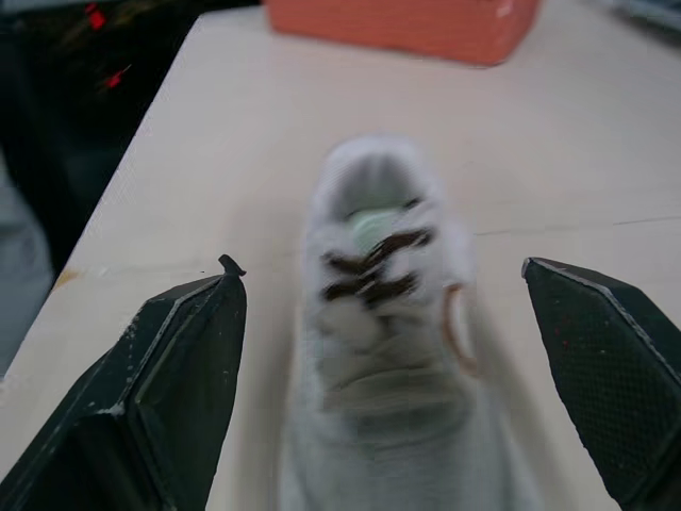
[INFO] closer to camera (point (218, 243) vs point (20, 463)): point (20, 463)
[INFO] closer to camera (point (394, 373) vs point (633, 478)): point (633, 478)
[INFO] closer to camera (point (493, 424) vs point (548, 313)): point (548, 313)
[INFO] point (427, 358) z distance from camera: 0.115 m
